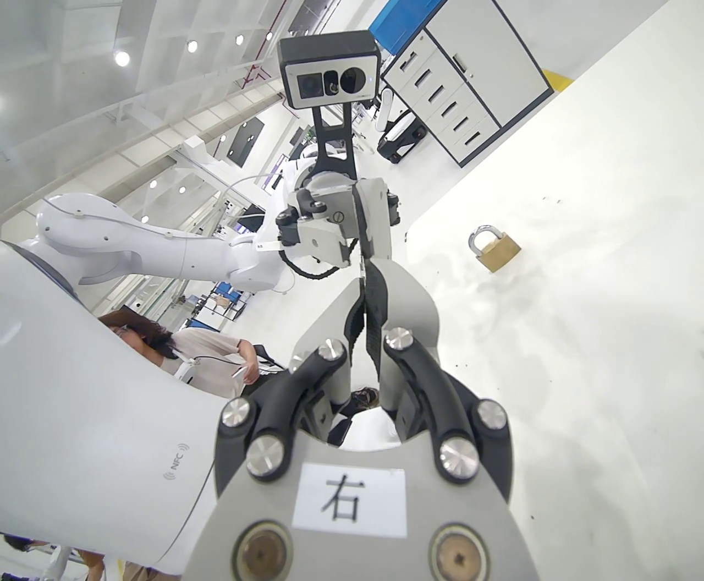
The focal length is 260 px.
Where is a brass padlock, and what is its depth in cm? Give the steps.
Location: (502, 248)
Opposite edges: (478, 259), (505, 233)
Size in pixels = sqrt((505 - 478)**2 + (259 - 233)**2) = 37 px
Physical size ~ 4.2 cm
Depth = focal length * physical size / size in pixels = 260 * 4.2 / 37 = 29.5 cm
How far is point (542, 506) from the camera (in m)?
0.170
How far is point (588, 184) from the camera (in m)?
0.280
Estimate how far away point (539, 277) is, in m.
0.274
